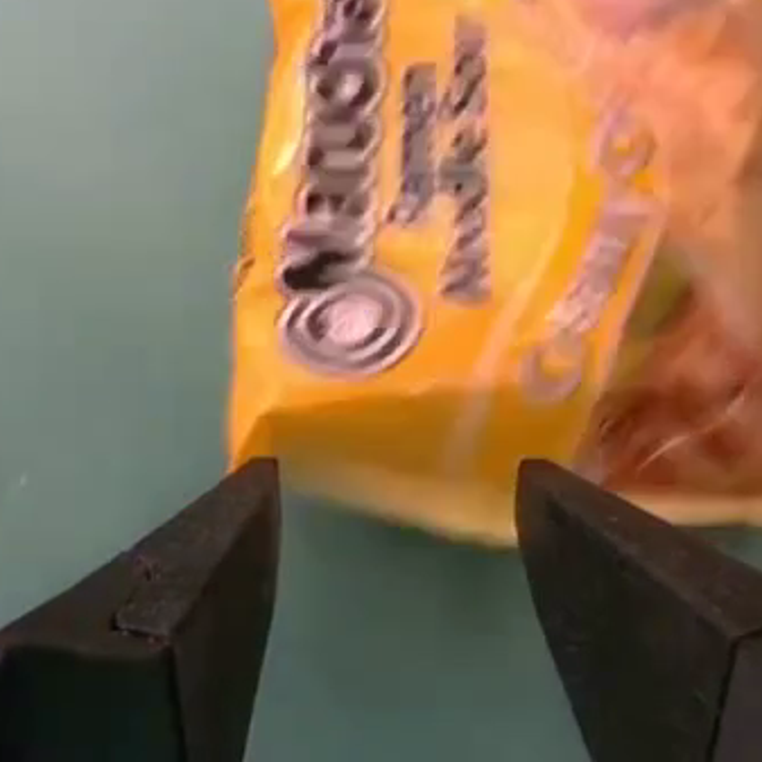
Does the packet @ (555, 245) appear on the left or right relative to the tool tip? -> Right
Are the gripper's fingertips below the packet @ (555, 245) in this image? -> Yes
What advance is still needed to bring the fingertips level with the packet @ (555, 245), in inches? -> Approx. 0.4 inches
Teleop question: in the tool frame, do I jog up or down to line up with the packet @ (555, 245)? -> Up
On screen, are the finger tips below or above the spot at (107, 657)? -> Above
